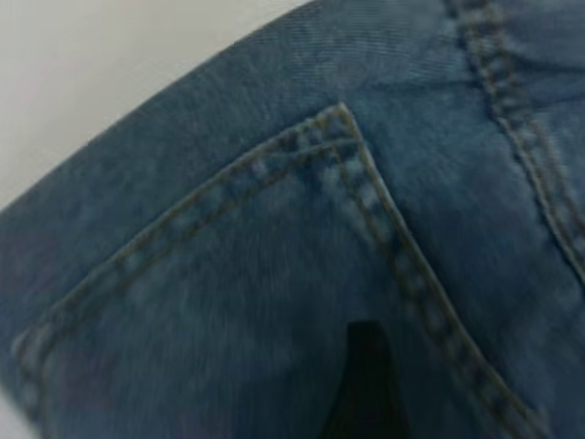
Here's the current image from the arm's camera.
| the surface at <9, 82> z-depth | 262 millimetres |
| 3D distance between the surface at <19, 143> and the surface at <1, 59> | 44 millimetres |
| depth reading for the surface at <19, 143> | 254 millimetres |
| the surface at <32, 25> depth from viewpoint | 269 millimetres |
| the surface at <108, 64> distance from viewpoint | 265 millimetres |
| the surface at <26, 65> depth (from camera) | 264 millimetres |
| Euclidean distance the surface at <179, 50> to the surface at <9, 82> | 80 millimetres |
